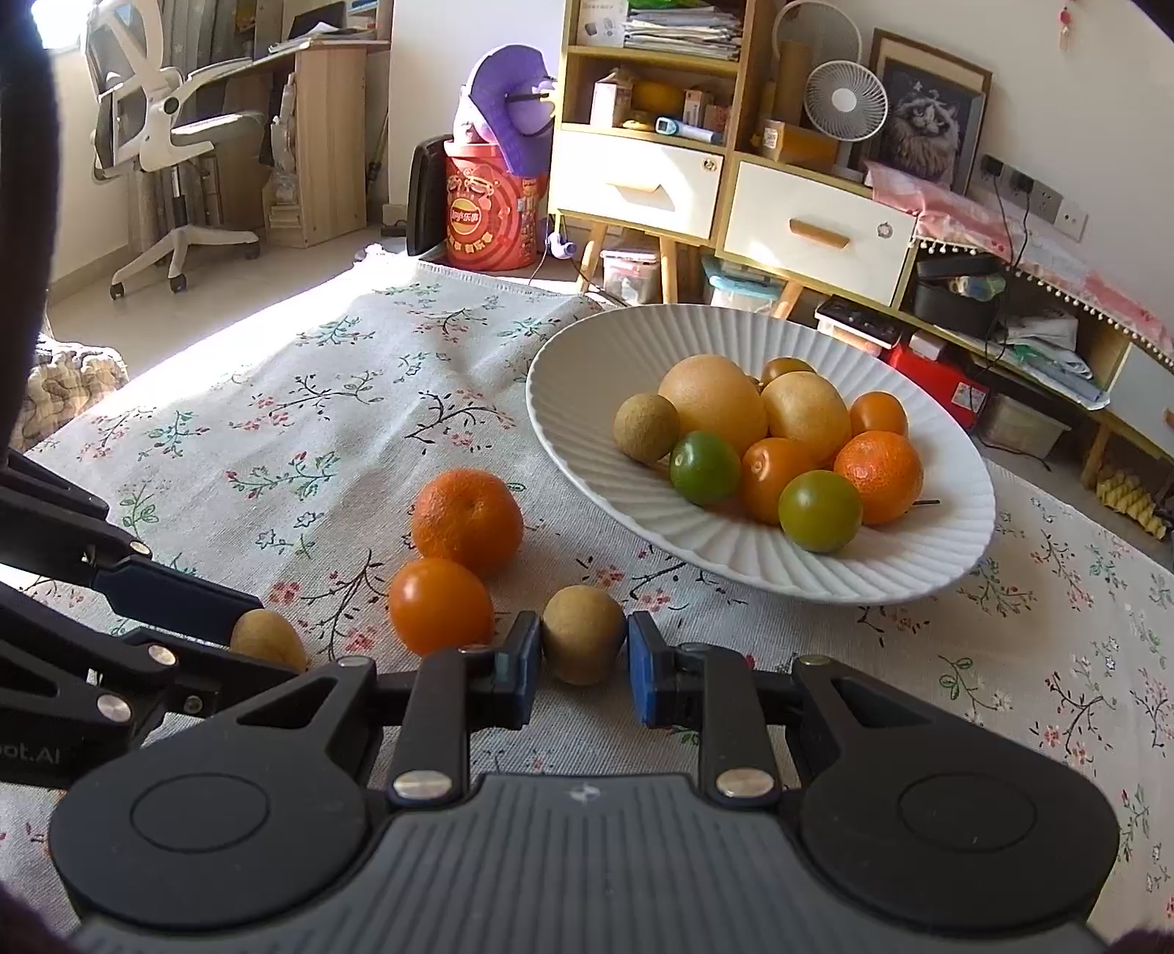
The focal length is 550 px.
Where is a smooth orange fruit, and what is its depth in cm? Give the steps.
Pixel: (467, 518)
Opposite edges: (415, 501), (522, 535)
Apparent size = √((522 - 415)² + (535 - 501)²) = 112 px
Physical size ≈ 3.7 cm
Distance = focal length × physical size / apparent size = 550 × 3.7 / 112 = 18.2 cm
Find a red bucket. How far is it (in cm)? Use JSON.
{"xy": [491, 203], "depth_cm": 118.0}
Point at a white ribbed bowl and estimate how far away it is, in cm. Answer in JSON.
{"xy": [596, 362], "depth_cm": 24.7}
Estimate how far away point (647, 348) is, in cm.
26.8
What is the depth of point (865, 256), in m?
0.860
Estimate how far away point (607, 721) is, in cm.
14.8
